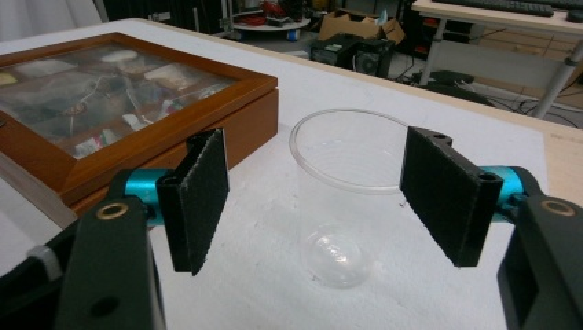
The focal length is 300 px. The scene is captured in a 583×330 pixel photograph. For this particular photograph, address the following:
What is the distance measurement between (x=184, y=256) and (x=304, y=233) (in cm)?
10.4

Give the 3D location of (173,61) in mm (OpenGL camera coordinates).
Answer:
(-131, 116, -333)

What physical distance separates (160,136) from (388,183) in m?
0.152

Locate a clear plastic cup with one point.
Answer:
[344, 200]

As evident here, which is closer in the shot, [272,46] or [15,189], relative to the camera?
[15,189]

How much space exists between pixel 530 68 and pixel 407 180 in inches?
71.06

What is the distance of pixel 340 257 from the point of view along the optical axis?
0.165 metres

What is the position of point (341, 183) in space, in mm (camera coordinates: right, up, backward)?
(21, -8, -123)

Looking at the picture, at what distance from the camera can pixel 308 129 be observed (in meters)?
0.166

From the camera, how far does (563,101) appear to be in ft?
6.517

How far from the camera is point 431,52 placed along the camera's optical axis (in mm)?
1574

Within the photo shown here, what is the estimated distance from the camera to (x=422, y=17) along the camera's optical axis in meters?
2.448

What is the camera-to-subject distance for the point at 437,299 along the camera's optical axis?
0.181 m

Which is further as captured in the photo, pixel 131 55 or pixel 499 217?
pixel 131 55

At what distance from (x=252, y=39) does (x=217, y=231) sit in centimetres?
292.8

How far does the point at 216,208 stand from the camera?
99 millimetres

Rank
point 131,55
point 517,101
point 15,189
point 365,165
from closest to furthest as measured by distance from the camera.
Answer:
point 365,165, point 15,189, point 131,55, point 517,101

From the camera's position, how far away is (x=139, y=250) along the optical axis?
57 mm
